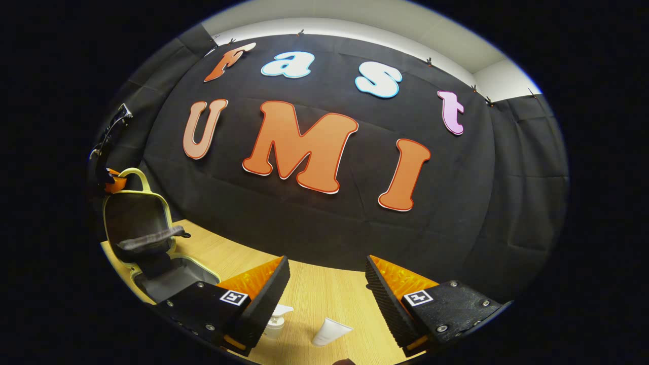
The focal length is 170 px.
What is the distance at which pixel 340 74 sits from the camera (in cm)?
50.8

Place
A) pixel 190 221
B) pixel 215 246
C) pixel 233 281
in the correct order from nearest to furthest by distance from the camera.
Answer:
1. pixel 233 281
2. pixel 215 246
3. pixel 190 221

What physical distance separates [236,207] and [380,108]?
2.280 ft

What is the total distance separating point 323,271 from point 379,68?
1.019 metres

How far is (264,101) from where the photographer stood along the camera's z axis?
0.506m

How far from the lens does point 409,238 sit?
0.581 m

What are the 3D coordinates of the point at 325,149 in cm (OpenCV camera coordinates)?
(0.1, -13.7, 52.2)

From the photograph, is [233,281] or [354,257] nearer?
[233,281]

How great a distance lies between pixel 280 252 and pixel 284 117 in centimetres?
58.3

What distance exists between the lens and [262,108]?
50.5 centimetres

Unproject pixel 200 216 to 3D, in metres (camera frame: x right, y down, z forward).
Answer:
(-0.570, 0.155, 0.564)

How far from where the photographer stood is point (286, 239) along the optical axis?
1.887ft

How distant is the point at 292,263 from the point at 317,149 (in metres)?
0.510

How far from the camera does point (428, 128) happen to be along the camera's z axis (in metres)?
0.535

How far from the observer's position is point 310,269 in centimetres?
57.4

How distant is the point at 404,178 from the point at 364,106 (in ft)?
1.104

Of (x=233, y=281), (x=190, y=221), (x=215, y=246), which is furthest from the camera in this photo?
(x=190, y=221)

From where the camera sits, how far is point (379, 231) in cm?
57.2

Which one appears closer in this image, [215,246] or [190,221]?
[215,246]

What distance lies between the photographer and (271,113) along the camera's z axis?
50.7 cm

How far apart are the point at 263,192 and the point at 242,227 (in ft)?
0.659

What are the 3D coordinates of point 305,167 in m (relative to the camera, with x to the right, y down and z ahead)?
(-0.065, -0.073, 0.527)

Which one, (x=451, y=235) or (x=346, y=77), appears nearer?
(x=346, y=77)
